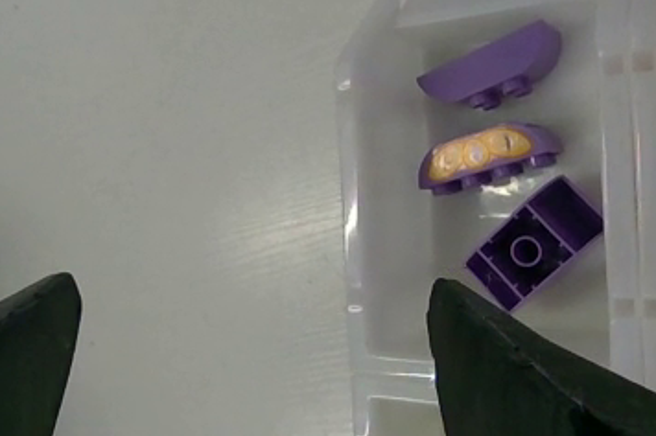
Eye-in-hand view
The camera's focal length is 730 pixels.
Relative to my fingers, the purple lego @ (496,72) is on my right.
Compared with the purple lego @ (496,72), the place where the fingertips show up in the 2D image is lower.
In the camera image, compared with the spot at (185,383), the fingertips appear higher.
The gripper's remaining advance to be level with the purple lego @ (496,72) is 17.4 cm.
